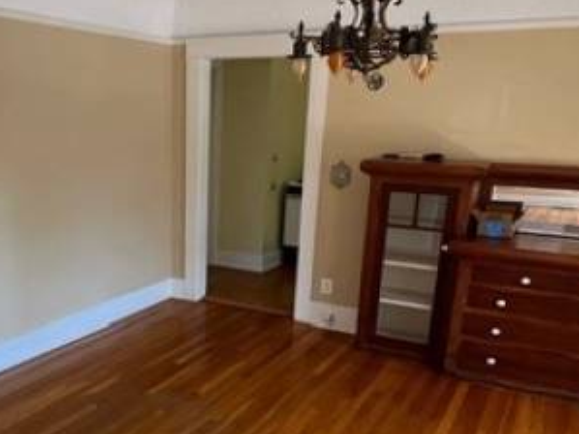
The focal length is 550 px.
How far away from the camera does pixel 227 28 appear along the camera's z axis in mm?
4080

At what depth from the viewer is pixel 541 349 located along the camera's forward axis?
11.0 ft

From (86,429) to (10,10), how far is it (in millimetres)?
2340

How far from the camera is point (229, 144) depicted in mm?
5431

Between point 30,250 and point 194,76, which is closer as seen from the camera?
point 30,250

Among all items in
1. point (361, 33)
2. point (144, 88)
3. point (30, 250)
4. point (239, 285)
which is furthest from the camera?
point (239, 285)

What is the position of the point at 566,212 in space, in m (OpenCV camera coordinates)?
(1.60, -0.01, 3.61)

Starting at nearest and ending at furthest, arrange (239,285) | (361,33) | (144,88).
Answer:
1. (361,33)
2. (144,88)
3. (239,285)

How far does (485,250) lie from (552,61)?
121cm

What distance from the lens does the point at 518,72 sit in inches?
143

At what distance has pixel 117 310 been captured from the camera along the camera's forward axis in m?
4.07

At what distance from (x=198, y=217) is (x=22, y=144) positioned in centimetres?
171

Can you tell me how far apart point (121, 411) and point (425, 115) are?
8.77ft

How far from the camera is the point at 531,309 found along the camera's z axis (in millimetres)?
3356

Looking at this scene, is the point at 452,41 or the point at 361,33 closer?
the point at 361,33

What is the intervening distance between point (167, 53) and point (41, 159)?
1.49 meters

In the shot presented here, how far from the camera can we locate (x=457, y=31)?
3.69 m

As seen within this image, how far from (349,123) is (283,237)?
7.35 feet

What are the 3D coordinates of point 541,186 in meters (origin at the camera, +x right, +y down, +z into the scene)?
(1.45, -0.16, 3.60)

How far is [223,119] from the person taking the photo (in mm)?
5372

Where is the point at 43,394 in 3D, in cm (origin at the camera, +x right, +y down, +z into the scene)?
(-144, 102, 290)

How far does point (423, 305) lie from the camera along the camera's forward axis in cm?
386
